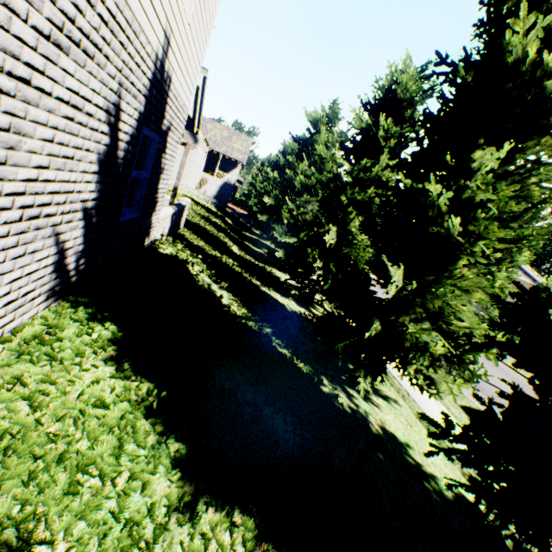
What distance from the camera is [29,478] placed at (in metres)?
1.63

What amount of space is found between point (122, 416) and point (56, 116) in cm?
259

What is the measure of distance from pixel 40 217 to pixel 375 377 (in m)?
6.44

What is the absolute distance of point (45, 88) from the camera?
84.4 inches

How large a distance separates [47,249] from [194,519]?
9.48ft

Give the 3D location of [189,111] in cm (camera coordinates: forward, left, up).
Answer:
(694, 218, 413)

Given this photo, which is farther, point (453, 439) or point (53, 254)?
point (453, 439)

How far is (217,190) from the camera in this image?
135 ft

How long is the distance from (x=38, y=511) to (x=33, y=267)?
2.11 meters

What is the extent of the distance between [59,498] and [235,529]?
4.39ft

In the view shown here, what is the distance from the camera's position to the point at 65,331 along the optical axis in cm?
294

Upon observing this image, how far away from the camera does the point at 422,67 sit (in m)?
10.4

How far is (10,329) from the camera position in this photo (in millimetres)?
2723

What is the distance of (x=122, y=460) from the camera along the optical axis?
2.20 metres

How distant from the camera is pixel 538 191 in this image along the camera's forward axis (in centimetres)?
570

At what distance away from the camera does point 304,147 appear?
21.0 metres

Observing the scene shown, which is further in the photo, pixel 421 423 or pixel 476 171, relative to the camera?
pixel 421 423

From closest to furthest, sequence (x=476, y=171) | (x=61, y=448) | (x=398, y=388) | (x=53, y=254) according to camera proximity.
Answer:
(x=61, y=448)
(x=53, y=254)
(x=476, y=171)
(x=398, y=388)

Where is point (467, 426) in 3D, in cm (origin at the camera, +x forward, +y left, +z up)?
(315, -219, -172)

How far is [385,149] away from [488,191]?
21.4ft

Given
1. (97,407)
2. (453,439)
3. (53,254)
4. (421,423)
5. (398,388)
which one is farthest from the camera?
(398,388)

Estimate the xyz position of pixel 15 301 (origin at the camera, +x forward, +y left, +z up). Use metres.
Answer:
(2.65, 2.50, -0.24)

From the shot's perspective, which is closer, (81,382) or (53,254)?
(81,382)
